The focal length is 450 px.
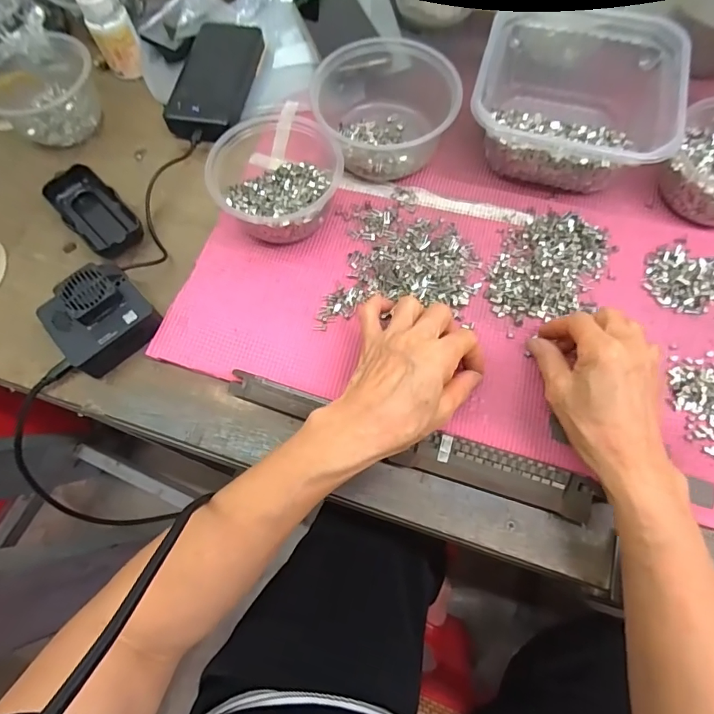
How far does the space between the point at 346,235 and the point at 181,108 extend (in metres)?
0.228

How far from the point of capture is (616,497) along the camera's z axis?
0.284 meters

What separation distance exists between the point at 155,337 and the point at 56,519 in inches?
34.00

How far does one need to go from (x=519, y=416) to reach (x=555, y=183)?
22.6 cm

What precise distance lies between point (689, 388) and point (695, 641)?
18.9 cm

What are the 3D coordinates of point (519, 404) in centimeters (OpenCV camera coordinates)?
(13.1, 3.8, 36.5)

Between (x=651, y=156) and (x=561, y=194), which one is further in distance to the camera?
(x=561, y=194)

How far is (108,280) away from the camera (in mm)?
378

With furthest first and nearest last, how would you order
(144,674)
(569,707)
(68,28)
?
(68,28), (569,707), (144,674)

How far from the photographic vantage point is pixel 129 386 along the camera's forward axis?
1.297 feet

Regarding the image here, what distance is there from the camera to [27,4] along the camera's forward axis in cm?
52.0

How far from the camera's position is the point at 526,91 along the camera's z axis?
48.5 centimetres

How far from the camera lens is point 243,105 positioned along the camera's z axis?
1.637 feet

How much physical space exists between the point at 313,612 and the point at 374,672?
91mm

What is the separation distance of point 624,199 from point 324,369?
331mm

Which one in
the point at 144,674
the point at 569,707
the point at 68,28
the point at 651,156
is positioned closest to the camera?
the point at 144,674

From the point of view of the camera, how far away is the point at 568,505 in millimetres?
331

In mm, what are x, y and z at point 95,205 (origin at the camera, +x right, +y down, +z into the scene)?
(-270, -156, 467)

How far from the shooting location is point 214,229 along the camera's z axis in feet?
1.440

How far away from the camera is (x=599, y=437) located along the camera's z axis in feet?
0.951

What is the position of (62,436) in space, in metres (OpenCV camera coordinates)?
(-0.579, 0.157, 0.890)

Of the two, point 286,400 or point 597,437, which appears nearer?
point 597,437
